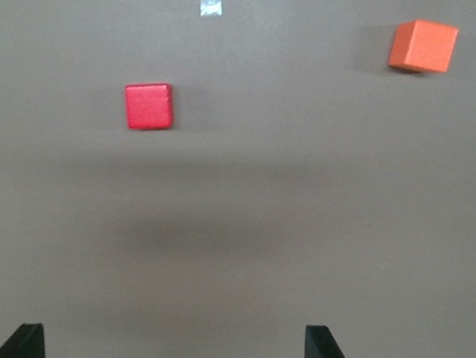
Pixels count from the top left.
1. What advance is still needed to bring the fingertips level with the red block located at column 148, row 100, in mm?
337 mm
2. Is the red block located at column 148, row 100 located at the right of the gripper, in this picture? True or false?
False
